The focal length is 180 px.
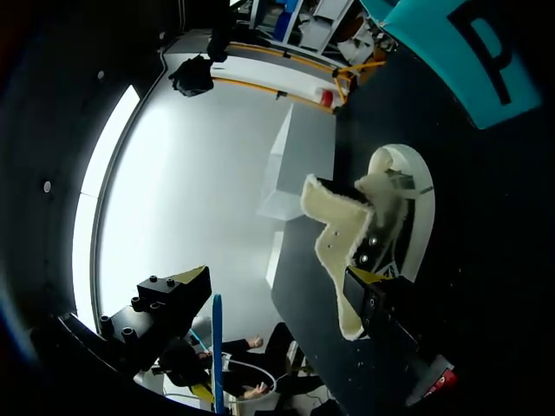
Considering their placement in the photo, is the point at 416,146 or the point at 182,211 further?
the point at 182,211

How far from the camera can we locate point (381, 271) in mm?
155

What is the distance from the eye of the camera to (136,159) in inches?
59.83

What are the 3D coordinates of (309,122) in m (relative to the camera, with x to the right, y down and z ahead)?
(0.090, -0.233, 0.474)

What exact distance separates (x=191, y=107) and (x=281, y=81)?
1.118 meters

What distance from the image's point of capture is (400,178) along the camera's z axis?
16.3 centimetres

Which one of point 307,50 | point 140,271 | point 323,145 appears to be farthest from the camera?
point 307,50

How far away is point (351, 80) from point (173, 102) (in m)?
2.113

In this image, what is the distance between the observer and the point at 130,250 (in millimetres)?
1393

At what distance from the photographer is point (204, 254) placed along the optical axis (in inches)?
61.63

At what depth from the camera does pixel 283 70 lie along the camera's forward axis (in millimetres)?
1700

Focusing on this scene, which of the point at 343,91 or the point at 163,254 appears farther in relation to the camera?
the point at 343,91

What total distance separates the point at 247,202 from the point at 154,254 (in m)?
1.079

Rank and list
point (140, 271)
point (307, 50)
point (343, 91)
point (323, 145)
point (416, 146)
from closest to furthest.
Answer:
point (416, 146) → point (323, 145) → point (140, 271) → point (307, 50) → point (343, 91)

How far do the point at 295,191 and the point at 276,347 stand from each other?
135.7 cm

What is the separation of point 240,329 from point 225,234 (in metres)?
1.003

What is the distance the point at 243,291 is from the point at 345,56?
291.0 cm

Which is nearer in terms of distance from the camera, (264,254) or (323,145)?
(323,145)

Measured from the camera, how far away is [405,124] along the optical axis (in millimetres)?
218

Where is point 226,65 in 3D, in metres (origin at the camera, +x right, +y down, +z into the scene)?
(-0.608, -1.683, 1.668)

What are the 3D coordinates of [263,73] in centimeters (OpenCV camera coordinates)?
(-16.9, -158.3, 177.6)

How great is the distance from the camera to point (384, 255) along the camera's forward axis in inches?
6.13

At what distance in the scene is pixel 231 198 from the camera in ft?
5.502
